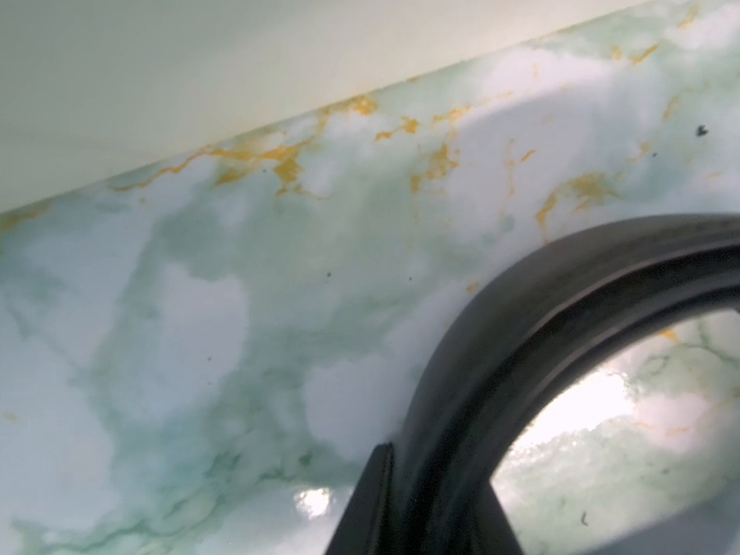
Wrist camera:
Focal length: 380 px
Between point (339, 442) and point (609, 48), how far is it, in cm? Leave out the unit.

11.0

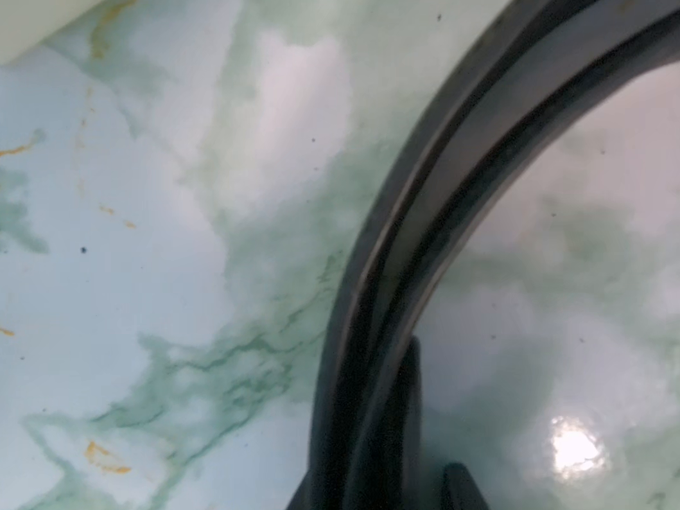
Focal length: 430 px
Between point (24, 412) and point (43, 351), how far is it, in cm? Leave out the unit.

1.7

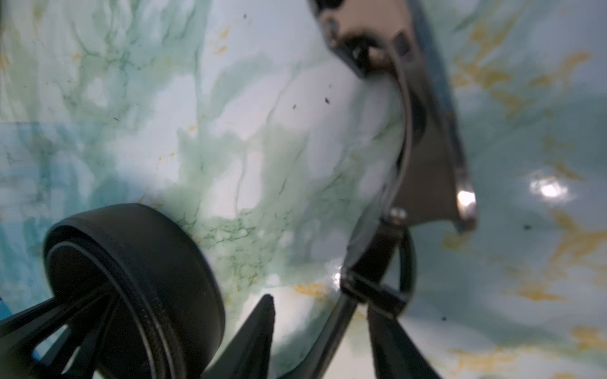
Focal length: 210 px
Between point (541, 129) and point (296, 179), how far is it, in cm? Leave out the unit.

8.3

